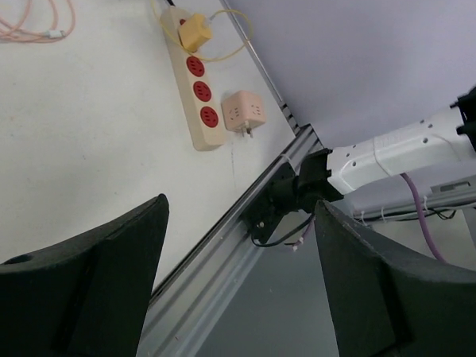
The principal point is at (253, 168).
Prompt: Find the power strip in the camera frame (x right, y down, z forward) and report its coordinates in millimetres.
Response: -76, -70, 496

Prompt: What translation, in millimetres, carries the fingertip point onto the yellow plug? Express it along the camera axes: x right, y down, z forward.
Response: -86, -231, 340

